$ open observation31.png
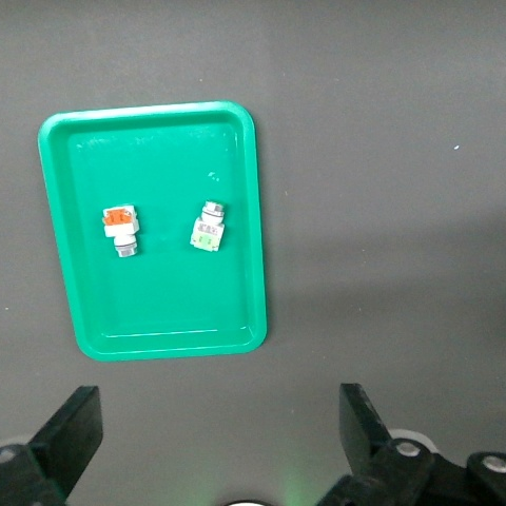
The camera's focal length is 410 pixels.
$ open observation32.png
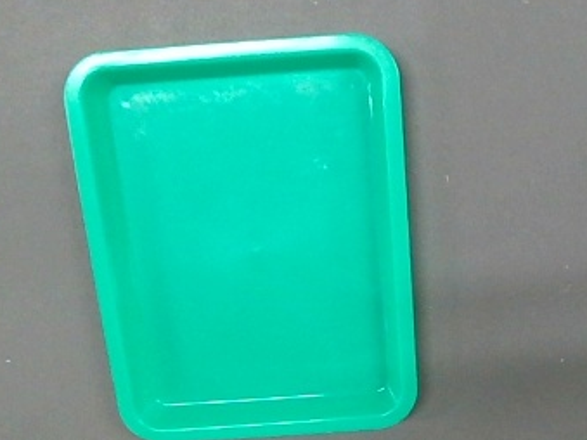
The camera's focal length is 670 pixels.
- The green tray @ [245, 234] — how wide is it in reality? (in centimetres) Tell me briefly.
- It measures about 26.5 centimeters.
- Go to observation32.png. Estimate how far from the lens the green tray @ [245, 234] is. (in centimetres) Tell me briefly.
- Roughly 57.8 centimeters from the viewpoint.
